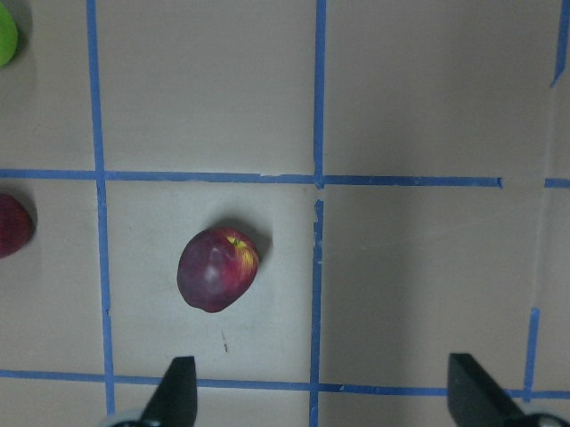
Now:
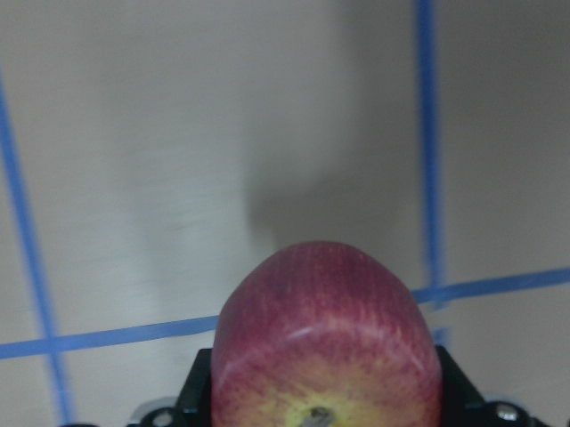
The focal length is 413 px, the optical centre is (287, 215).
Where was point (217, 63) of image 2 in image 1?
[175, 43]
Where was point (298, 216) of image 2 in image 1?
[201, 132]
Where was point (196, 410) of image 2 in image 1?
on the gripper
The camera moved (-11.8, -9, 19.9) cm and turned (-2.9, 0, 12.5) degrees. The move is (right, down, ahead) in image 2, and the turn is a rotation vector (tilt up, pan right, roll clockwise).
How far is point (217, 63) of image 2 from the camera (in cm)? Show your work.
In image 1: (175, 43)
Lens distortion: small
Without the rotation = (175, 43) rotated by (2.9, 0, -12.5) degrees = (135, 47)
Disparity in x = 135 - 217 = -82 px
Pixels from centre = 135 - 287 = -152 px
Depth = (focal length · move right - pixels from centre · move ahead) / disparity = (413 · (-11.8) - (-152) · 19.9) / (-82) = (-4873.4 - (-3024.8)) / (-82) = -1848.6 / (-82) = 22.5 cm
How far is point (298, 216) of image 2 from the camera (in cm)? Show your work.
In image 1: (201, 132)
Lens distortion: small
Without the rotation = (201, 132) rotated by (2.9, 0, -12.5) degrees = (182, 131)
Disparity in x = 182 - 298 = -116 px
Pixels from centre = 182 - 287 = -105 px
Depth = (focal length · move right - pixels from centre · move ahead) / disparity = (413 · (-11.8) - (-105) · 19.9) / (-116) = (-4873.4 - (-2089.5)) / (-116) = -2783.9 / (-116) = 24.0 cm
